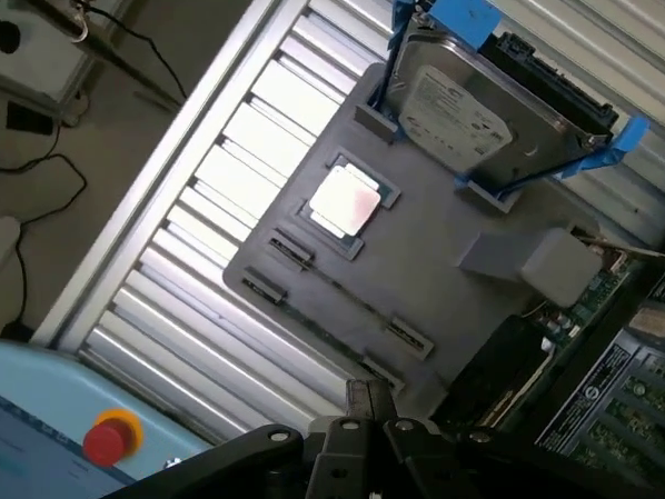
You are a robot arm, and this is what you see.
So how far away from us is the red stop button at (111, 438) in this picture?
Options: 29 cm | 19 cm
29 cm
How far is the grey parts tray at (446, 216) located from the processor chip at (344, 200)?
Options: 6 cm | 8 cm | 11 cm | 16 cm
8 cm
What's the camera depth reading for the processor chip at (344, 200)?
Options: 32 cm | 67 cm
32 cm
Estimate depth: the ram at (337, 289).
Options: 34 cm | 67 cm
34 cm
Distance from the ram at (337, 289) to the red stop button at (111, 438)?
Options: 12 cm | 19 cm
19 cm
